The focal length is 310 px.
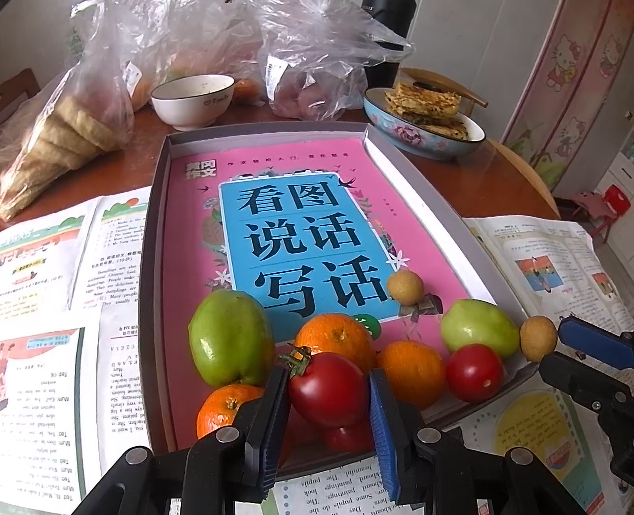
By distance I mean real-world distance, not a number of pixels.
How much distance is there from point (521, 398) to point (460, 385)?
0.092 meters

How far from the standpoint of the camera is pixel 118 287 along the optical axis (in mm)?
193

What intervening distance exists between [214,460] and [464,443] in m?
0.155

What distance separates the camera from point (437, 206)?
25.0cm

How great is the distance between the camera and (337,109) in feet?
1.282

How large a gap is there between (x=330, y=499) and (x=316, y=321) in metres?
0.094

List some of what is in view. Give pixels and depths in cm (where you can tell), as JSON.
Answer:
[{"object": "white bowl", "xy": [192, 100], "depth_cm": 31.5}, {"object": "red tomato", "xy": [327, 388], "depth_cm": 10.1}, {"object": "shallow grey tray", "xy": [155, 235], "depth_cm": 19.5}, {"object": "green fruit", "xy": [231, 337], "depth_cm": 12.9}, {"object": "small tan fruit", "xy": [404, 286], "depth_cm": 18.9}, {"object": "black flask", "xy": [391, 15]}]

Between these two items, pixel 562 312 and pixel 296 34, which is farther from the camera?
pixel 296 34

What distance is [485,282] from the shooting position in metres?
0.204

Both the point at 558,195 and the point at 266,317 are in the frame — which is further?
the point at 558,195

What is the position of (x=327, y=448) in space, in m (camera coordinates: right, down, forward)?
(0.004, 0.096, 0.134)

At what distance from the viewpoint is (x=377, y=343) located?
0.178m

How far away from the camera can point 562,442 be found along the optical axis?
0.465ft

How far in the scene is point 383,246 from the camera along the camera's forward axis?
0.235 m

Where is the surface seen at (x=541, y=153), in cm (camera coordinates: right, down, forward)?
(142.5, -73.2, 153.3)

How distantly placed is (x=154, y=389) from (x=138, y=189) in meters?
0.225

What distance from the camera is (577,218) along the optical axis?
197.3cm

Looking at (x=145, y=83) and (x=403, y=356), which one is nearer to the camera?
(x=403, y=356)
